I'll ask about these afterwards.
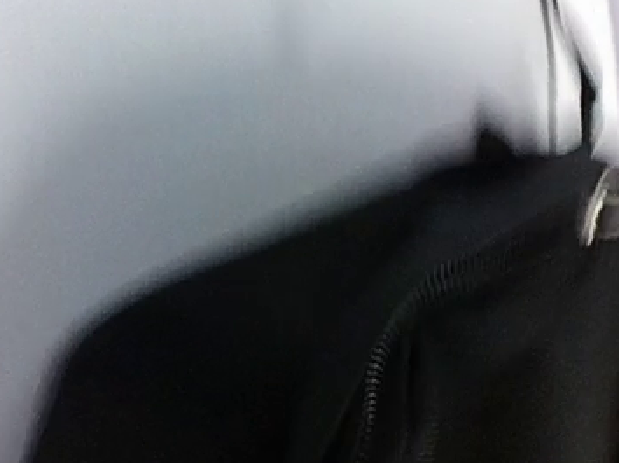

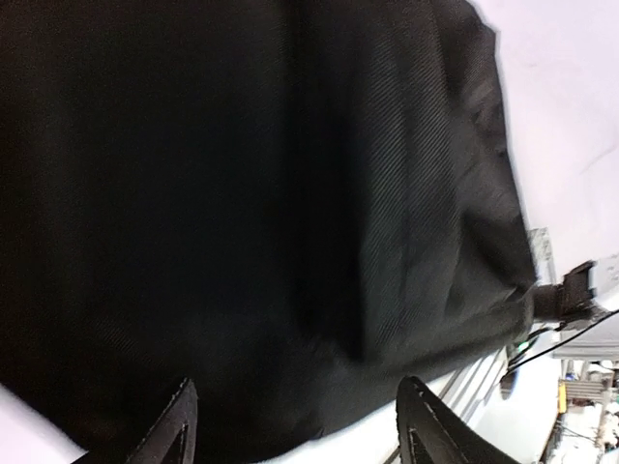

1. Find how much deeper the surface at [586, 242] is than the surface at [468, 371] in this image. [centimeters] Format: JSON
{"estimate_cm": 14.0}
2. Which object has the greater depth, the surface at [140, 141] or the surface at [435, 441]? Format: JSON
{"estimate": "surface at [140, 141]"}
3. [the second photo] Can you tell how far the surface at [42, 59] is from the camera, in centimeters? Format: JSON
{"estimate_cm": 9.9}
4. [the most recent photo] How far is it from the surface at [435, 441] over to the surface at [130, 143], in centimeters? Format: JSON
{"estimate_cm": 14.5}
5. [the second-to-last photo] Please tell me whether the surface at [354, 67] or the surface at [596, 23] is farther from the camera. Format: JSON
{"estimate": "surface at [596, 23]"}
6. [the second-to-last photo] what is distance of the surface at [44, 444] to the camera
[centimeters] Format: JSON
{"estimate_cm": 12.8}
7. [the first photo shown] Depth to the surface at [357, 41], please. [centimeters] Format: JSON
{"estimate_cm": 22.5}
